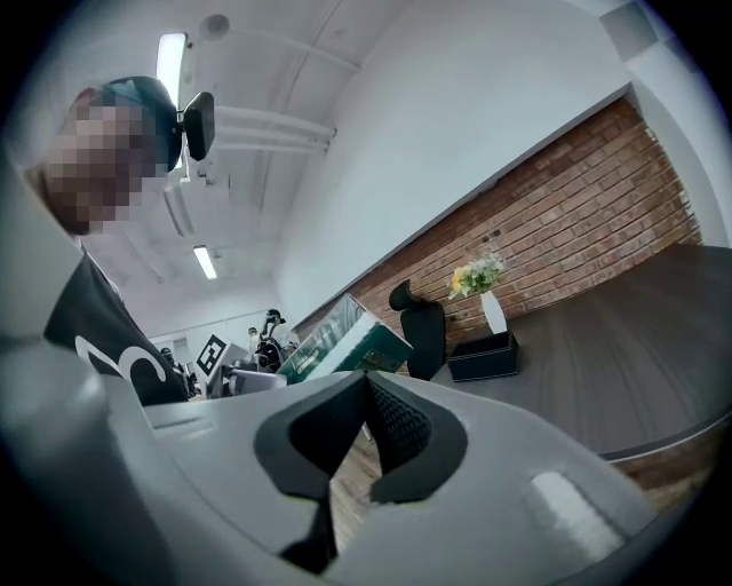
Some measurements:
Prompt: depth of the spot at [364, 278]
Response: 160.0 centimeters

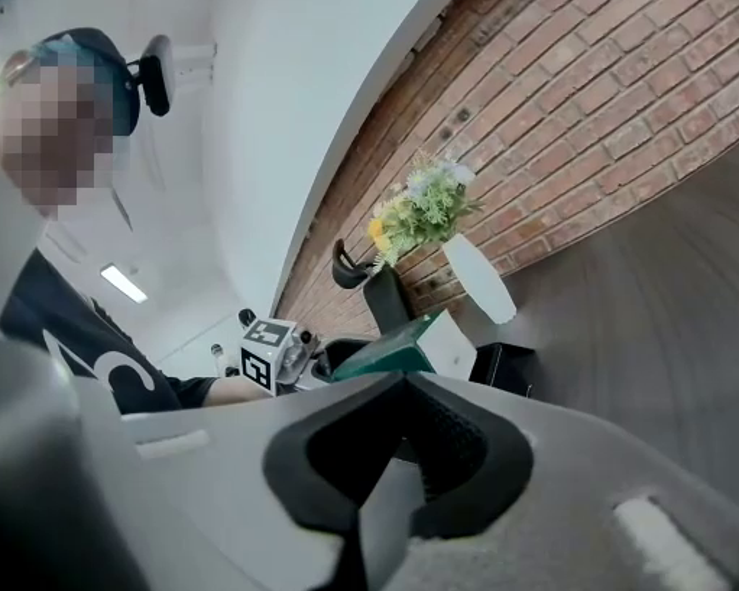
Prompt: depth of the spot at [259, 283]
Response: 207.1 centimeters

